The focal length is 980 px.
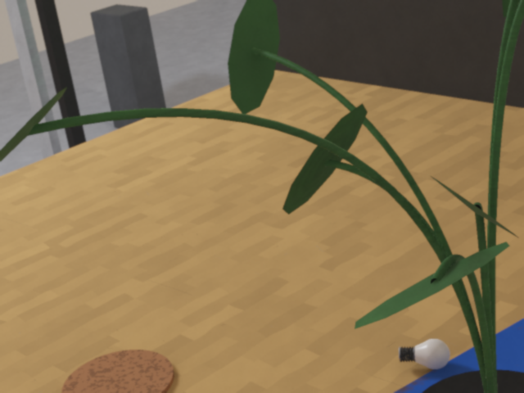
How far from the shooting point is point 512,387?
0.55 m

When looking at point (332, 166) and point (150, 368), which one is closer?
point (332, 166)

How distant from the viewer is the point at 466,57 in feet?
4.10

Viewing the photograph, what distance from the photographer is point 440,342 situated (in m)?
0.72

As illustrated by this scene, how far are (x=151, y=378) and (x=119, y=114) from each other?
401 millimetres

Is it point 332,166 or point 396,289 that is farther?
point 396,289

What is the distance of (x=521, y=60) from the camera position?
3.902 feet

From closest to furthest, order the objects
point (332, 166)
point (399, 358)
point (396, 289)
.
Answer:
point (332, 166) < point (399, 358) < point (396, 289)

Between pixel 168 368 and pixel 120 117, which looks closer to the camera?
pixel 120 117

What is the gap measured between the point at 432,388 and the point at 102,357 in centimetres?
33.2

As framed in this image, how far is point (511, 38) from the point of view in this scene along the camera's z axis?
0.46 meters

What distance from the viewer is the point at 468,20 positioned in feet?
4.02

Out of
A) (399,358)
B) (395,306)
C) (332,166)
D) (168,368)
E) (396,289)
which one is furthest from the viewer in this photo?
(396,289)

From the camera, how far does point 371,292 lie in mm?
846

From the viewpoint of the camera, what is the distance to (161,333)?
0.83 m

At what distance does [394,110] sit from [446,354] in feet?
1.98

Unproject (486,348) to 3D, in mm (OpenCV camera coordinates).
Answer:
(115, 77, 501)

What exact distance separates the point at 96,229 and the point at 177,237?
104 mm

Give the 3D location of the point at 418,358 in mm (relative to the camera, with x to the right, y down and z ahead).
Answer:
(115, 119, 721)

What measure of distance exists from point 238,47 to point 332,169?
0.416 feet

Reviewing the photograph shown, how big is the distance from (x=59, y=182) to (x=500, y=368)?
0.66m

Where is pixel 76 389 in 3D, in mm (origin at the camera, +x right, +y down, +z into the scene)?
(-144, 150, 765)

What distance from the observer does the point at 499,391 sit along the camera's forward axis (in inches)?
21.70
